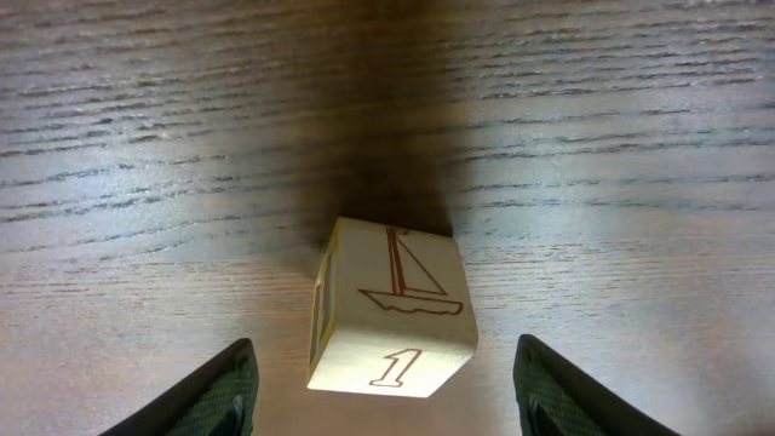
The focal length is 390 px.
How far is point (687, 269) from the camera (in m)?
0.11
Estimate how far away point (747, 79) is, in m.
0.07
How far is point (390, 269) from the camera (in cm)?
8.3
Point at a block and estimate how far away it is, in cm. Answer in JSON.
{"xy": [394, 334], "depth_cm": 7.3}
